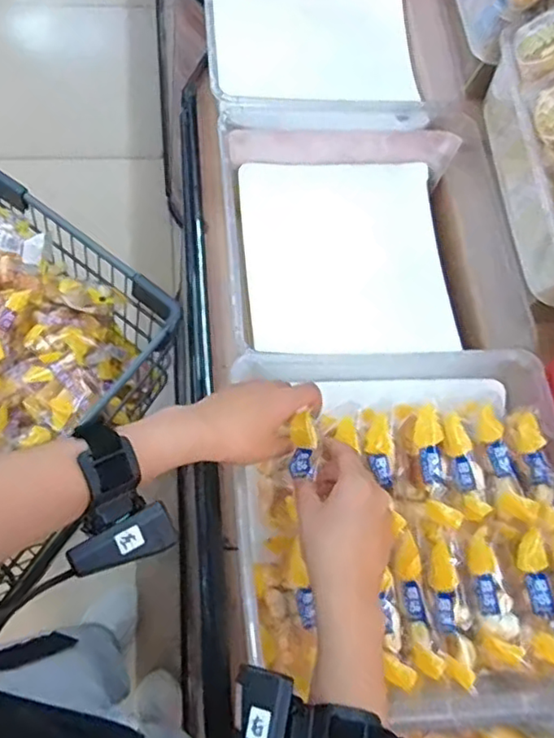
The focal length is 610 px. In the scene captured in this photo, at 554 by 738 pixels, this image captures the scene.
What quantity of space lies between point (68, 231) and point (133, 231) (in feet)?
3.02

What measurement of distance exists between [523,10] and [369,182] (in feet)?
1.88

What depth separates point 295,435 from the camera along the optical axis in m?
0.53

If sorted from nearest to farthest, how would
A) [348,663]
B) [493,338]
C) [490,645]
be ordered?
[348,663], [490,645], [493,338]

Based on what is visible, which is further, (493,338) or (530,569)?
(493,338)

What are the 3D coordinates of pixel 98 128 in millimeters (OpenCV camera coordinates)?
(-556, -751, 1832)

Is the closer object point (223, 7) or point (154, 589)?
point (223, 7)

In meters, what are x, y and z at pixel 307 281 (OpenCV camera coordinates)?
(0.061, -0.190, 1.324)

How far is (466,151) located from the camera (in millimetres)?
739

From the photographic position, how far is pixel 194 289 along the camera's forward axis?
0.76 meters

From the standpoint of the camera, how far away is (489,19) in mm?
687

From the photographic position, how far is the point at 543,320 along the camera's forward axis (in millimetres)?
684

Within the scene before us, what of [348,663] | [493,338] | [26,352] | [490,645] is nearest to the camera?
[348,663]

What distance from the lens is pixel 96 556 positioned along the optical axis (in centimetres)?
39.3

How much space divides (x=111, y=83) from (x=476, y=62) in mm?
1432

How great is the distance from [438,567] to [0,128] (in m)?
1.76

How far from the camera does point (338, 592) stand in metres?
0.42

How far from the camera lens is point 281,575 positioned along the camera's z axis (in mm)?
527

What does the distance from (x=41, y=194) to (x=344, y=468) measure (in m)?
1.53

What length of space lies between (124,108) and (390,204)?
105.2 centimetres

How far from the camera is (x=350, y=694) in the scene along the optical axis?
15.14 inches

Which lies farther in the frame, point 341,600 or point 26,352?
point 26,352

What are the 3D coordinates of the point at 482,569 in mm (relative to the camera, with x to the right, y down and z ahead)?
(167, 164, 543)
